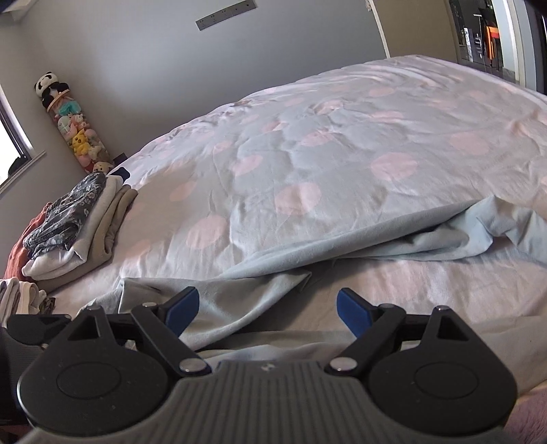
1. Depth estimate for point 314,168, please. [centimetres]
40.6 centimeters
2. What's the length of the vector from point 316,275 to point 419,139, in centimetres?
30.0 centimeters
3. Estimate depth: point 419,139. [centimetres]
35.6 centimeters
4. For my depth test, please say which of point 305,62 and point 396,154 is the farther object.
point 305,62
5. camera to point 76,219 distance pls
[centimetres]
41.6 centimeters
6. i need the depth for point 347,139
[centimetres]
43.5 centimeters
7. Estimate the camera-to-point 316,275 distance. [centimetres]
26.1 centimeters
